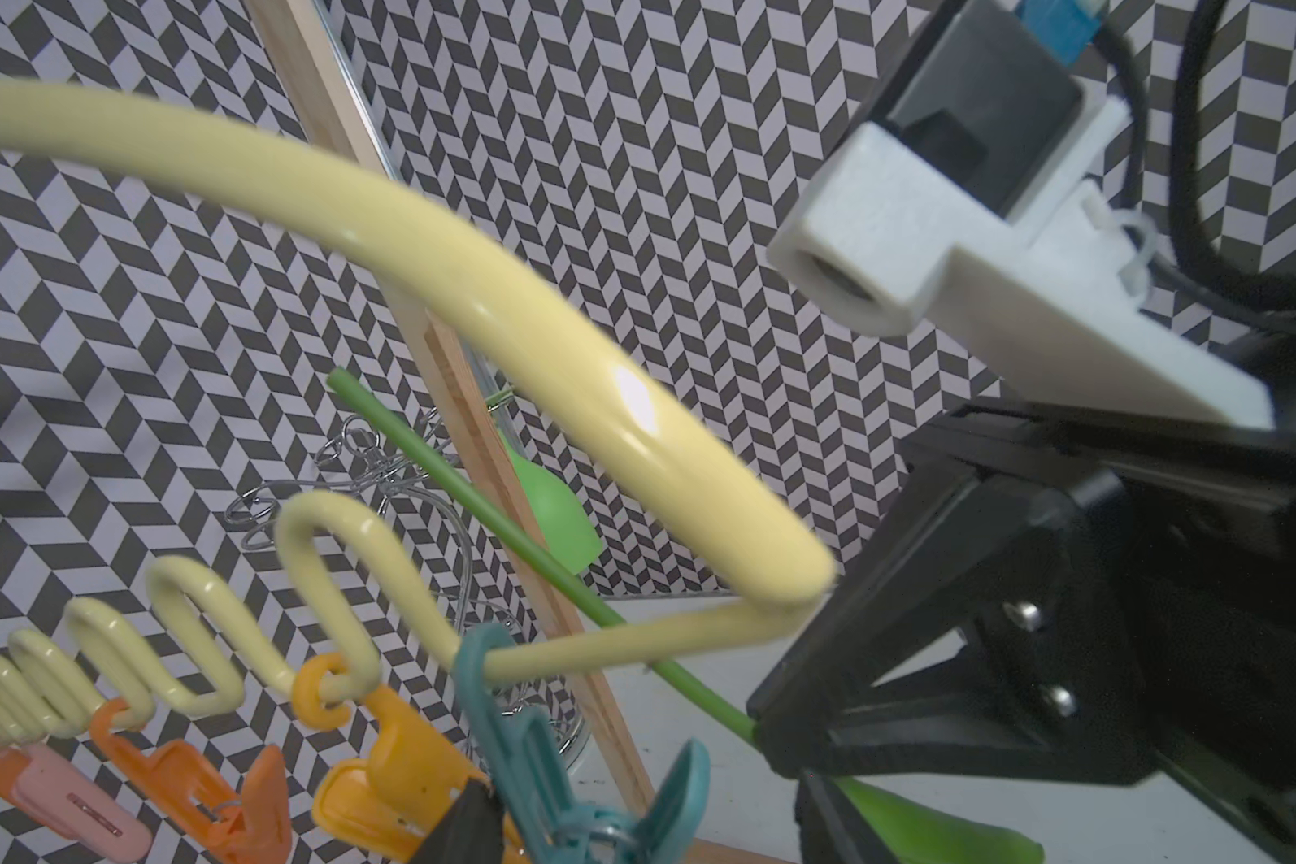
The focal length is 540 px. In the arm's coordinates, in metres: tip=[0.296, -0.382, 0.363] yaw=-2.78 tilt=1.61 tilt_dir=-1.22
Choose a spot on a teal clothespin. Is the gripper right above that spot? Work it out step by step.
Teal clothespin: at (576, 855)
Spot straight below the gripper: (620, 790)
Error right in the picture ≈ -0.009 m
Error up in the picture ≈ -0.007 m
Picture right, in the arm's axes = (cos(yaw), sin(yaw)) = (cos(-2.78), sin(-2.78)) = (-0.935, -0.354)
Picture up, in the arm's axes = (-sin(yaw), cos(yaw)) = (0.354, -0.935)
Move = error right × picture right + error up × picture up = -0.009 × (-0.935, -0.354) + (-0.007) × (0.354, -0.935) = (0.006, 0.010) m
Goal = tip + move = (0.296, -0.382) + (0.006, 0.010) = (0.302, -0.372) m
Length of the move = √(0.006² + 0.010²) = 0.012 m
Lined up (within 0.02 m)? 0.012 < 0.02, so yes
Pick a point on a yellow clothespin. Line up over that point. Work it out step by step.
Yellow clothespin: at (414, 797)
Spot straight below the gripper: (620, 790)
Error right in the picture ≈ -0.042 m
Error up in the picture ≈ 0.007 m
Picture right, in the arm's axes = (cos(yaw), sin(yaw)) = (cos(-2.78), sin(-2.78)) = (-0.935, -0.354)
Picture up, in the arm's axes = (-sin(yaw), cos(yaw)) = (0.354, -0.935)
Move = error right × picture right + error up × picture up = -0.042 × (-0.935, -0.354) + 0.007 × (0.354, -0.935) = (0.042, 0.008) m
Goal = tip + move = (0.296, -0.382) + (0.042, 0.008) = (0.338, -0.374) m
Length of the move = √(0.042² + 0.008²) = 0.043 m
Lined up before the move (within 0.02 m)? 0.043 ≥ 0.02, so no
